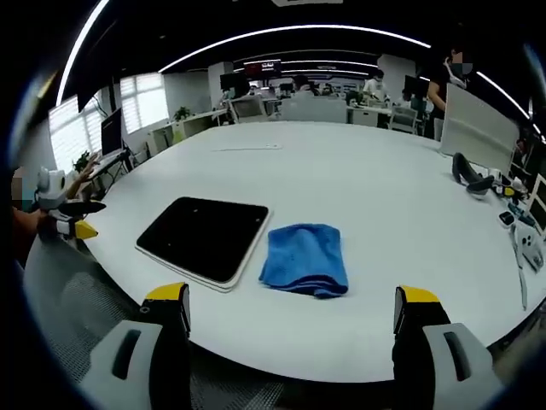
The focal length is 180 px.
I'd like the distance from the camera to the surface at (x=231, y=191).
38.1 cm
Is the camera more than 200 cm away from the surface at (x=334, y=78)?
yes
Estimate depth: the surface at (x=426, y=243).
22.1 cm
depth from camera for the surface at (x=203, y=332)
14.6 cm
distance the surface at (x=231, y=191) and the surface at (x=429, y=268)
39.8 cm
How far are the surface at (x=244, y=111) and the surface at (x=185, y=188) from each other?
194.2 cm
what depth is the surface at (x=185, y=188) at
41.9 cm
